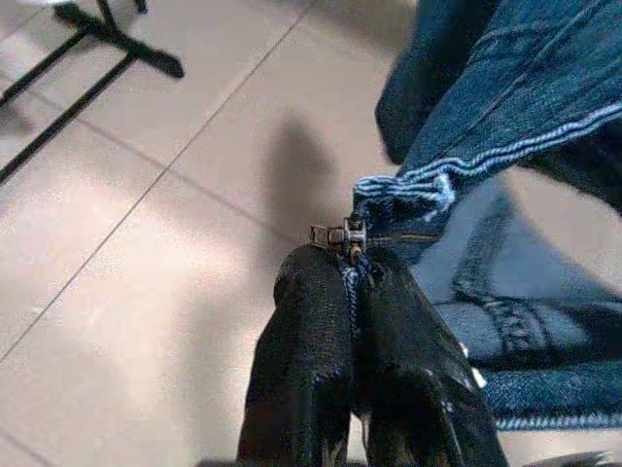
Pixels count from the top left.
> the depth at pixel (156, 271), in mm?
768
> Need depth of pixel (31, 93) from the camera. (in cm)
85.4
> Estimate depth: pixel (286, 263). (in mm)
88
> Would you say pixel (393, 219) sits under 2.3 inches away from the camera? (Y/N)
N.
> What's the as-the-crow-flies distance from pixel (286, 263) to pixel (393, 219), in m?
0.028
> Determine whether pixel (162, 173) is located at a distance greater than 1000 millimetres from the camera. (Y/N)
N.
